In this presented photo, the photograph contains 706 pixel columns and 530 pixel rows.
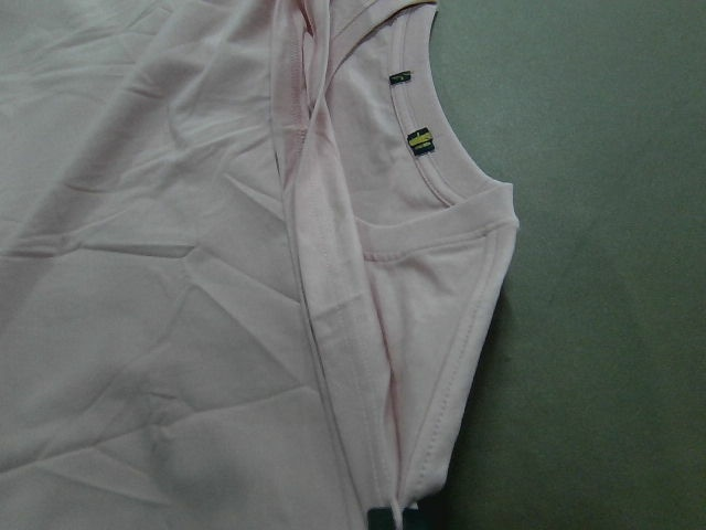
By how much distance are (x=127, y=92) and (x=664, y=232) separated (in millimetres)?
326

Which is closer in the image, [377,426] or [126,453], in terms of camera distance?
[377,426]

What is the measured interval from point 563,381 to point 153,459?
0.189 m

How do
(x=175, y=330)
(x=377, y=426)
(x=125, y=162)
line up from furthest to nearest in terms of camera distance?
(x=125, y=162), (x=175, y=330), (x=377, y=426)

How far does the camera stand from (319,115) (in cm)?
29.6

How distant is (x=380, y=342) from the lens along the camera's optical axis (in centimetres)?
23.2

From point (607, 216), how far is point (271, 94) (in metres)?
0.200

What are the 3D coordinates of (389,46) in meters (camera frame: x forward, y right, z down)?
(0.309, 0.021, -0.131)

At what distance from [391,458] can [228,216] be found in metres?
0.157

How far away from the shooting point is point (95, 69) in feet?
1.153

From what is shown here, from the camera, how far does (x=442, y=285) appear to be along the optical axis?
24.0 centimetres

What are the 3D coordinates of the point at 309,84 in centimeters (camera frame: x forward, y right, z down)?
(30.7, -2.7, -10.8)

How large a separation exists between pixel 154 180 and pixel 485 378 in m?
0.217

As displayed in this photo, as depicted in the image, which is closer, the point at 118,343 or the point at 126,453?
the point at 126,453

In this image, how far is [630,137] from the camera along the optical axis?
256 mm

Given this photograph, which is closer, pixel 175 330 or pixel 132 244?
pixel 175 330

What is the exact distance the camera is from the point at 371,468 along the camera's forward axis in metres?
0.199

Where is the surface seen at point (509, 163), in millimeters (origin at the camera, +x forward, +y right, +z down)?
(263, 80, -51)

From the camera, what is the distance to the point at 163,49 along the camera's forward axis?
34.6 cm

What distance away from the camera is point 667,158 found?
0.248m

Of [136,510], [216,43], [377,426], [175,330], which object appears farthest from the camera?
[216,43]

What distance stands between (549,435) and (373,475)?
76 millimetres

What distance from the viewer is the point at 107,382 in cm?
25.8
